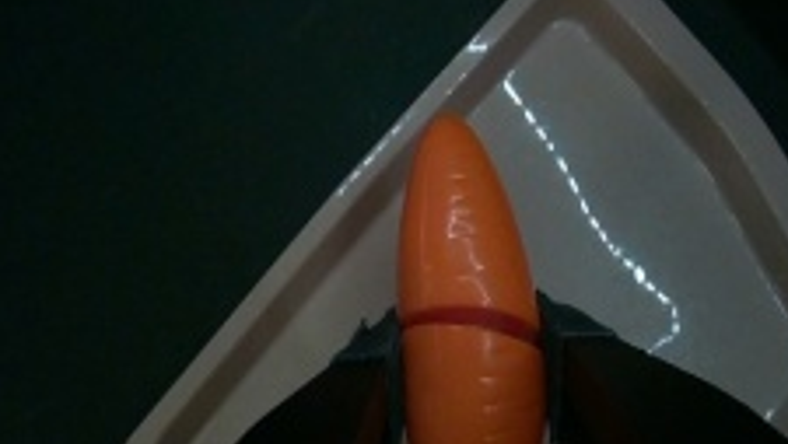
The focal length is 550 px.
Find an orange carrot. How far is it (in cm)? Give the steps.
Position in the image: (467, 309)
Edge pixels: (401, 320), (537, 312)
Size in pixels = √((537 − 401)² + (320 − 312)²) = 136 px
True size ≈ 3.2 cm
Depth = focal length × true size / size in pixels = 550 × 3.2 / 136 = 12.9 cm
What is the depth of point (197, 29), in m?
0.196
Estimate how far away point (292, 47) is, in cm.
19.4
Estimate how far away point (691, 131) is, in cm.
18.4
